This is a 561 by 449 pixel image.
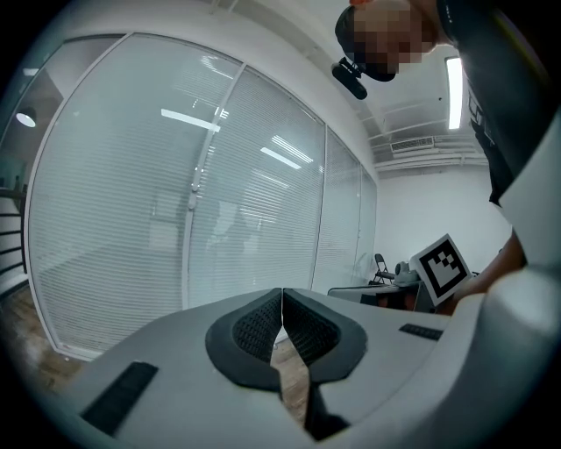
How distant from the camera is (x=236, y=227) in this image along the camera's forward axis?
799mm

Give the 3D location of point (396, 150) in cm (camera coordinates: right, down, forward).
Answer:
(241.8, -155.8, 204.6)

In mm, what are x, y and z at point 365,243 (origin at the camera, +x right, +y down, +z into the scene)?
(1567, 359, 2239)

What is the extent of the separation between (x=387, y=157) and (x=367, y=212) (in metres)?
1.796

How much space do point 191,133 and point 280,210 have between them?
782mm

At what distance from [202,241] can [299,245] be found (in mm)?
764

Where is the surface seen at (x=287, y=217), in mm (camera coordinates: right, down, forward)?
(50, -51, 1056)

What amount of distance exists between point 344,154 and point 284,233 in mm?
1550

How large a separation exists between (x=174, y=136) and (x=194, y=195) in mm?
370

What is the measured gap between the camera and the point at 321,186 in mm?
1318

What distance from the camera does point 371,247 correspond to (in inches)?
100.44

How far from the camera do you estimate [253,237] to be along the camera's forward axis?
2.876 ft

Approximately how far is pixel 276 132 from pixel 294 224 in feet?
2.545

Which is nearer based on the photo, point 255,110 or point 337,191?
point 255,110

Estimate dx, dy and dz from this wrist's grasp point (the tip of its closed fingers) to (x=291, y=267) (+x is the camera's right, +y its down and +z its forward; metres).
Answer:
(0.076, 0.313, 0.988)

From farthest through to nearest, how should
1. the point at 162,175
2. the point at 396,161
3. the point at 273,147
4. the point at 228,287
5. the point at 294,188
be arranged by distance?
the point at 396,161, the point at 294,188, the point at 273,147, the point at 228,287, the point at 162,175

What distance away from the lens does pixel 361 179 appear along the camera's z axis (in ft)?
6.856

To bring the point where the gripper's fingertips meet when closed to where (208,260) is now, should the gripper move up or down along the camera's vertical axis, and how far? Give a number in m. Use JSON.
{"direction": "down", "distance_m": 0.154}

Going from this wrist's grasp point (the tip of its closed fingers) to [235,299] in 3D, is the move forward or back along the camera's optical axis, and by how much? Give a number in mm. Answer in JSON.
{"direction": "back", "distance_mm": 26}

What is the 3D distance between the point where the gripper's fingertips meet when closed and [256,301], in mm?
36

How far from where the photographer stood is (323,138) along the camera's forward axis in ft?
4.457

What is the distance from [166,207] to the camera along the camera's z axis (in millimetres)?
555

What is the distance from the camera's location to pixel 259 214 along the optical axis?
898 mm

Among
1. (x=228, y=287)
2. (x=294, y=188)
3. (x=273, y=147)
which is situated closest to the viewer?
(x=228, y=287)

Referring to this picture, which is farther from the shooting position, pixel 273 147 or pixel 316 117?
pixel 316 117

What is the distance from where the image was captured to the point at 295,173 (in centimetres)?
109.5

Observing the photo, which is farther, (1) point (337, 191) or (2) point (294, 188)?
(1) point (337, 191)
